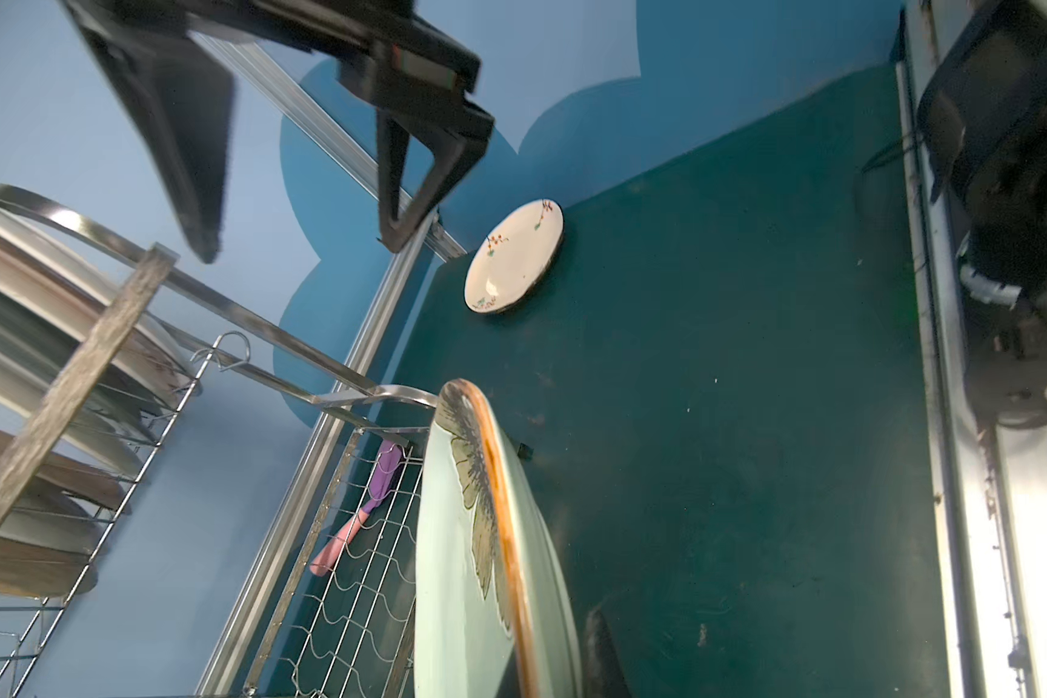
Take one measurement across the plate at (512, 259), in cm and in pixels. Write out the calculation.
Physical size ≈ 19.6 cm
Edge pixels: (474, 310), (554, 202)
Size in the image = √((554 − 474)² + (310 − 202)²) = 134 px
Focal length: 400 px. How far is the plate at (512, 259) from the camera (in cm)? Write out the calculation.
Distance from the camera = focal length × physical size ÷ size in the image = 400 × 19.6 ÷ 134 = 58.5 cm
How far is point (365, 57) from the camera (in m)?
0.136
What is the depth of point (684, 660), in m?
0.281
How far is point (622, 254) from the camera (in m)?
0.490
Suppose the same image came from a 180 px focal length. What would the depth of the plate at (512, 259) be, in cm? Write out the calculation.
Distance from the camera = focal length × physical size ÷ size in the image = 180 × 19.6 ÷ 134 = 26.3 cm
